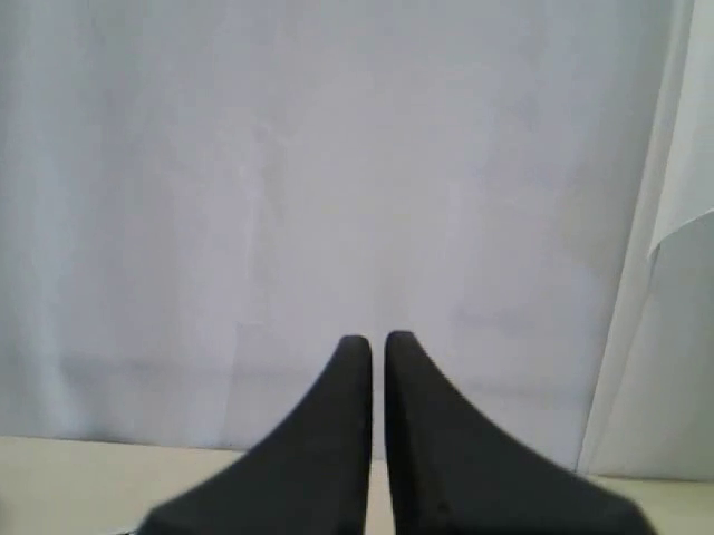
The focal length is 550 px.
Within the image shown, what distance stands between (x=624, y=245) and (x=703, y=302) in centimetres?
11.3

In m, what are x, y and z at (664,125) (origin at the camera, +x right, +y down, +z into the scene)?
(0.358, -0.140, 0.646)

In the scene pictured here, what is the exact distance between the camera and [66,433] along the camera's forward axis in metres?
0.739

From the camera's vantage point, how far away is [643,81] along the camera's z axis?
0.660 meters

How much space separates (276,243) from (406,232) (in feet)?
0.544

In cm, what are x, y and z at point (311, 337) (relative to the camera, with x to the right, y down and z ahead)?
(-5.8, 11.9, 71.5)

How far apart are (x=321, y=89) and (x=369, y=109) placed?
0.063 meters

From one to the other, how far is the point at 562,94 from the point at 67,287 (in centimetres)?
66.1

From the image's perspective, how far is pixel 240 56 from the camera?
0.666 meters

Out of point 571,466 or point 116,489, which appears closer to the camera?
point 116,489

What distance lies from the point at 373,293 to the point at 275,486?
0.645m

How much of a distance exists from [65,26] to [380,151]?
406 millimetres

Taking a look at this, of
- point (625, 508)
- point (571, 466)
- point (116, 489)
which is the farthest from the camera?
point (571, 466)

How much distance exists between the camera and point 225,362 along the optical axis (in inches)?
28.44

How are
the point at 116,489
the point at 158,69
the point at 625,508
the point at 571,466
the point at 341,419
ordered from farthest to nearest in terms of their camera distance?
the point at 571,466, the point at 158,69, the point at 116,489, the point at 341,419, the point at 625,508

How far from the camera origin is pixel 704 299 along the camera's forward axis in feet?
2.211

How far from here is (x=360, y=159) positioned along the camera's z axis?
0.680 metres

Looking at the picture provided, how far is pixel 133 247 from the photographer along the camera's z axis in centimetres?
70.1

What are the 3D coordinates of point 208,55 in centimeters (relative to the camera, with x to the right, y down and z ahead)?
(-17.8, -23.0, 66.6)

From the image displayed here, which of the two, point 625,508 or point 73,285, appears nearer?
point 625,508

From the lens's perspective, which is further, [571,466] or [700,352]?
[571,466]

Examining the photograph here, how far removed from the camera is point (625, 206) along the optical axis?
2.238ft

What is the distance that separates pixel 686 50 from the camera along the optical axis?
0.624m
